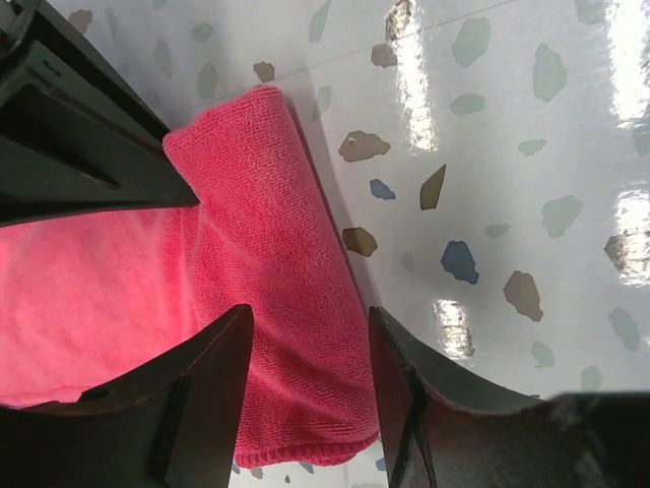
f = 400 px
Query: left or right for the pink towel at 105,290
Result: left
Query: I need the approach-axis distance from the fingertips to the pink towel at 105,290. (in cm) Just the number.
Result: 6.0
